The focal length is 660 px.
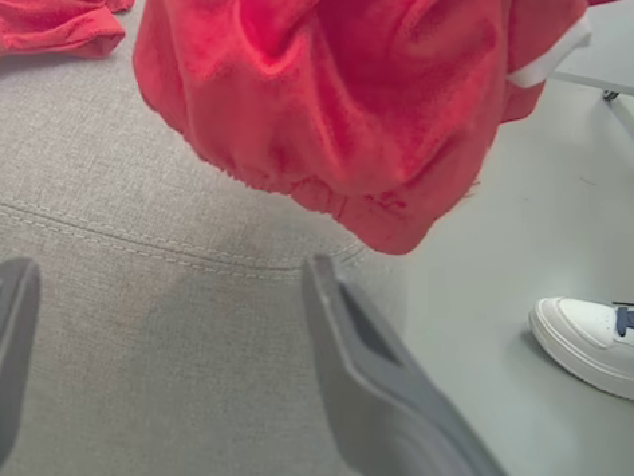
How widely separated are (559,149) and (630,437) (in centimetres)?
60.6

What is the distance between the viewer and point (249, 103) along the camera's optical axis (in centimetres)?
16.9

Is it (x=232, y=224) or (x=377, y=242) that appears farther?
(x=232, y=224)

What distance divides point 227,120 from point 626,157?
3.930 feet

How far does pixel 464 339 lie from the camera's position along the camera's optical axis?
30.20 inches

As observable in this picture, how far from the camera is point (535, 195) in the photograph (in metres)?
1.053

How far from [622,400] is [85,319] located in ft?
2.079

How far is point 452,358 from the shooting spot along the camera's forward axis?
0.740 meters

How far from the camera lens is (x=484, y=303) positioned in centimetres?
82.3

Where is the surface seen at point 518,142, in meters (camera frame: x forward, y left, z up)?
(1.180, -0.332, 0.164)

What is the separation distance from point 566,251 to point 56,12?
79.1 centimetres

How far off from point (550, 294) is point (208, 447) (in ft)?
2.106

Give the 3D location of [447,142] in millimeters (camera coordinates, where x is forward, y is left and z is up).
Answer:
(190, -35, 27)

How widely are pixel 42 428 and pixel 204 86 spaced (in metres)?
0.238

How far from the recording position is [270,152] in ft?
0.601

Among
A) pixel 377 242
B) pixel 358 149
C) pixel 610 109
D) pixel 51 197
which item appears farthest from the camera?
pixel 610 109

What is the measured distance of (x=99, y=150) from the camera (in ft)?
1.005

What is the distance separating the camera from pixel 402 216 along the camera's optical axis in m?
0.212

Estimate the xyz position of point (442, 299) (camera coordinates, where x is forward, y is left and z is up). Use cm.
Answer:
(80.8, -14.1, -7.0)

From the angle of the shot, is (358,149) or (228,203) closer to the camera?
(358,149)

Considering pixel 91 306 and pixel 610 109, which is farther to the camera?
pixel 610 109

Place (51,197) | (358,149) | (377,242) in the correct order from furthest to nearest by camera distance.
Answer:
(51,197) > (377,242) > (358,149)

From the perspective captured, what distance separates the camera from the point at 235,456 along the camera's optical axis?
1.056ft
